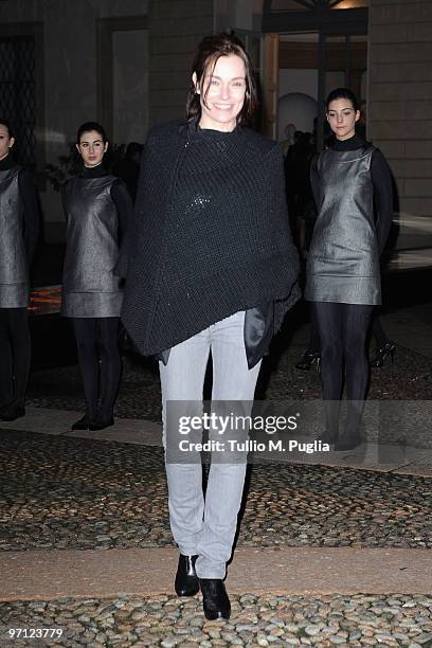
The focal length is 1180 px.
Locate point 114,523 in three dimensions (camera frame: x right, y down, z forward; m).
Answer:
(-0.42, 0.84, 4.96)

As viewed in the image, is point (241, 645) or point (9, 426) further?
point (9, 426)

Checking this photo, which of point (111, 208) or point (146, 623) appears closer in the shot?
point (146, 623)

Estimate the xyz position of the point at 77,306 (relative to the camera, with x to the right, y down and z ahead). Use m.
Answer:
(-0.78, -0.10, 6.71)

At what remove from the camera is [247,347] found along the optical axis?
3850mm

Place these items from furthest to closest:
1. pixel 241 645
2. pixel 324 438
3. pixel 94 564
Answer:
pixel 324 438
pixel 94 564
pixel 241 645

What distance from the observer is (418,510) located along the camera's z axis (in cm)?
515

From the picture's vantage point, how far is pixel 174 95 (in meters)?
22.3

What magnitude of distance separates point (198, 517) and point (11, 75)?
2199 centimetres

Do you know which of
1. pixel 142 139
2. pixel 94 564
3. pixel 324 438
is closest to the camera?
pixel 94 564

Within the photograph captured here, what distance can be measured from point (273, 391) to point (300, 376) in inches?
25.5

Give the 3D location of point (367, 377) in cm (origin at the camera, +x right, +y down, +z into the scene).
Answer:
(83, 29, 644)

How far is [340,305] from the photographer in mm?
6219

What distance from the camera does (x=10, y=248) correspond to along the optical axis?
7074mm

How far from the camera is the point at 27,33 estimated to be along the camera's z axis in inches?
957

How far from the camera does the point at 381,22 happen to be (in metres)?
20.1

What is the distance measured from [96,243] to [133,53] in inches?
672

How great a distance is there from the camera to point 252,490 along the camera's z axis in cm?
552

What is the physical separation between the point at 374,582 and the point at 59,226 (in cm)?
1992

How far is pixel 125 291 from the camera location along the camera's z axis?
158 inches

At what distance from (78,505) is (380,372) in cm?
423

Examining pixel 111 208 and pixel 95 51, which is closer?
pixel 111 208

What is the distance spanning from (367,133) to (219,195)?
1737cm
